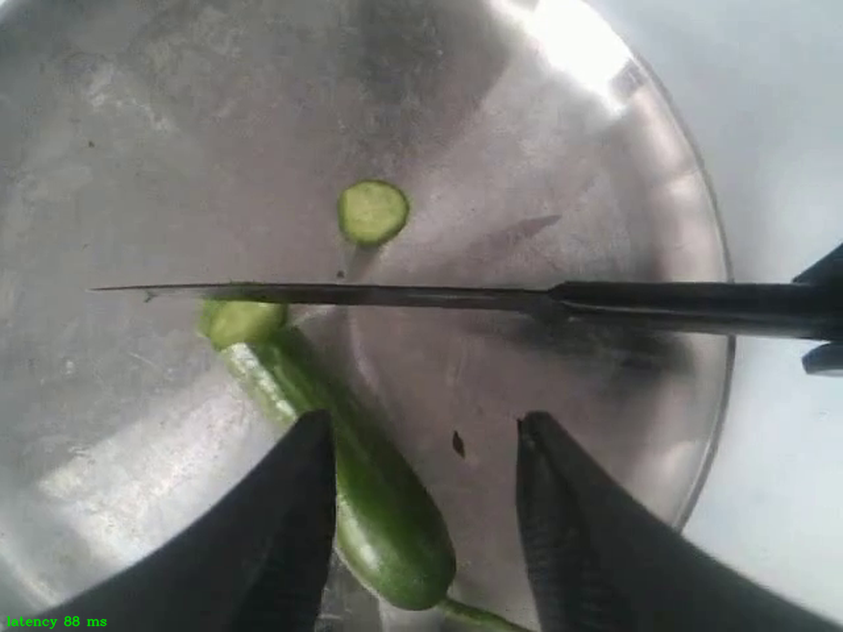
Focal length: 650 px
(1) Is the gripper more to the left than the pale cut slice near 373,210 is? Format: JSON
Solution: {"result": false}
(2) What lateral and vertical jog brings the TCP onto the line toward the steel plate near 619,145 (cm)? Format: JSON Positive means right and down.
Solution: {"right_cm": 6.9, "down_cm": -3.8}
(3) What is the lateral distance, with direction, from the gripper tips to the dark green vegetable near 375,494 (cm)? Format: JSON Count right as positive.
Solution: {"right_cm": -1.3}
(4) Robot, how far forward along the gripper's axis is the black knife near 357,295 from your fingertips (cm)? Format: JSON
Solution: {"result_cm": 9.4}
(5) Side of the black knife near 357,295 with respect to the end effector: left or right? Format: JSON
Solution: {"result": "left"}
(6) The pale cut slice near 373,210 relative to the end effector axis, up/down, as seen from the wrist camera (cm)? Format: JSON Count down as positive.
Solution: {"down_cm": -2.1}
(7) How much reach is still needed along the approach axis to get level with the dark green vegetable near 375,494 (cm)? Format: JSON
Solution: {"result_cm": 4.2}
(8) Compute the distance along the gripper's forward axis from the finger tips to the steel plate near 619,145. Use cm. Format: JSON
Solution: {"result_cm": 13.2}
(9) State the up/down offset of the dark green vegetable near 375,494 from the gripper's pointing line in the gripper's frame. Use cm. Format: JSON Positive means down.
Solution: {"down_cm": 4.1}
